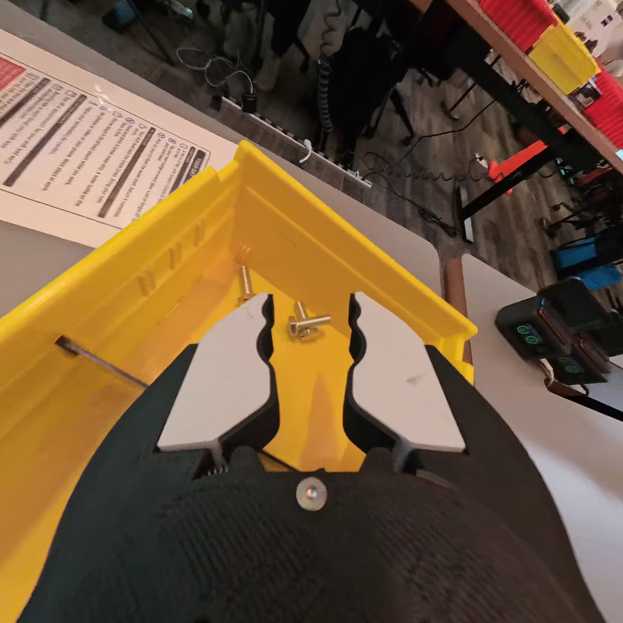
| sensor-to-printed white sheet located at (84, 145) distance | 22.1 cm. |
| range delta the surface at (16, 364) minus the surface at (461, 403) | 2.6 cm. |
| shallower of the surface at (571, 308) and the yellow plastic bin located at (303, 242) | The yellow plastic bin located at (303, 242). |
| the surface at (571, 308) ↔ the surface at (181, 4) distance | 214.4 cm. |
| depth at the surface at (181, 4) | 135.9 cm. |
| distance the printed white sheet located at (84, 145) to the yellow plastic bin located at (303, 242) | 20.7 cm. |
